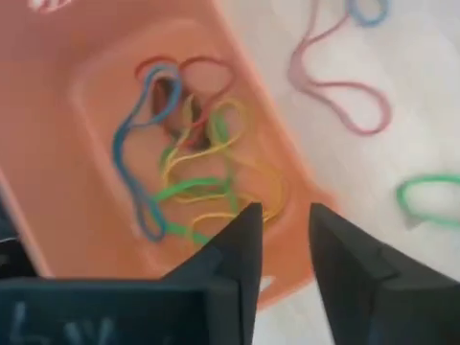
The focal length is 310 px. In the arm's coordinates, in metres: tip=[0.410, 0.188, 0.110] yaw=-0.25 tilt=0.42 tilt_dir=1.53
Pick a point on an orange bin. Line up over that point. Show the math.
Orange bin: at (47, 87)
Where the gripper would land: (283, 206)
Offset right in the image: about -0.159 m
Offset up in the image: about 0.080 m
Image right, in the arm's axes = (cos(yaw), sin(yaw)) = (cos(-0.25), sin(-0.25)) = (0.969, -0.247)
Image up, in the arm's axes = (-sin(yaw), cos(yaw)) = (0.247, 0.969)
Move = offset right * image right + offset up * image up = -0.159 * (0.969, -0.247) + 0.080 * (0.247, 0.969) = (-0.134, 0.117) m
New position = tip + move = (0.410, 0.188) + (-0.134, 0.117) = (0.276, 0.305) m
Distance to move = sqrt((-0.134)^2 + 0.117^2) = 0.178 m
Lined up already (within 0.02 m)? 0.178 >= 0.02, so no
